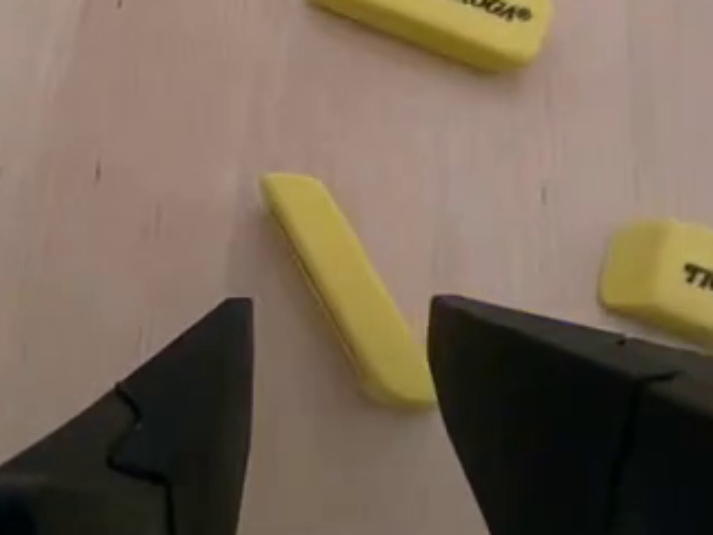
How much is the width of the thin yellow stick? 1.4 cm
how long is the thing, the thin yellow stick 5.6 cm
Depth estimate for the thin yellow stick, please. 15.2 cm
